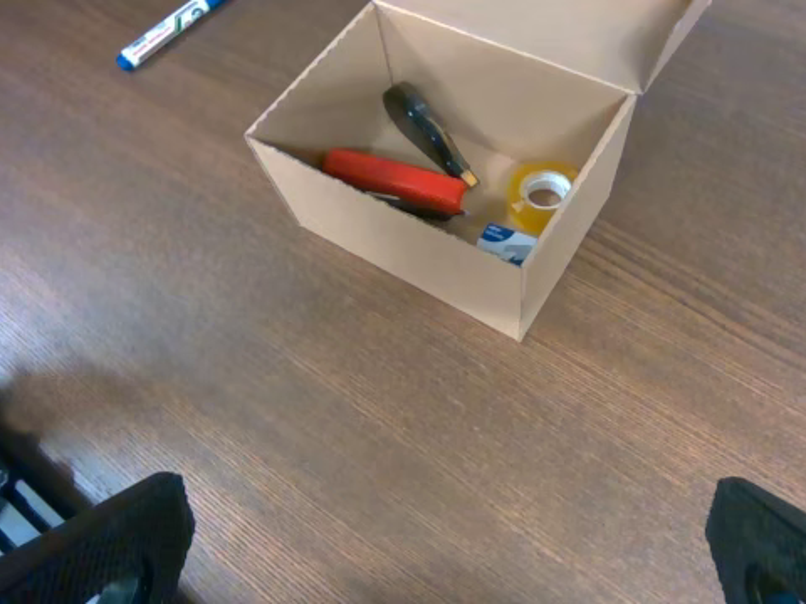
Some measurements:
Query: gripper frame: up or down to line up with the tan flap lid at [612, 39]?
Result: up
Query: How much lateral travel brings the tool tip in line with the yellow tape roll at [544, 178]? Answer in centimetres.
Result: 6.5 cm right
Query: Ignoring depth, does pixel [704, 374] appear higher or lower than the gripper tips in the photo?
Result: higher
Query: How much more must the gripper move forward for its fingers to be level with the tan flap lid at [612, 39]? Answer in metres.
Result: 0.307 m
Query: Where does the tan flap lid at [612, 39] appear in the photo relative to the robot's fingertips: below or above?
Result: above
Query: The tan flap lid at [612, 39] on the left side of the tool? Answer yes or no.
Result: no
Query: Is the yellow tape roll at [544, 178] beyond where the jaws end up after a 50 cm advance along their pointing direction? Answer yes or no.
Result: no
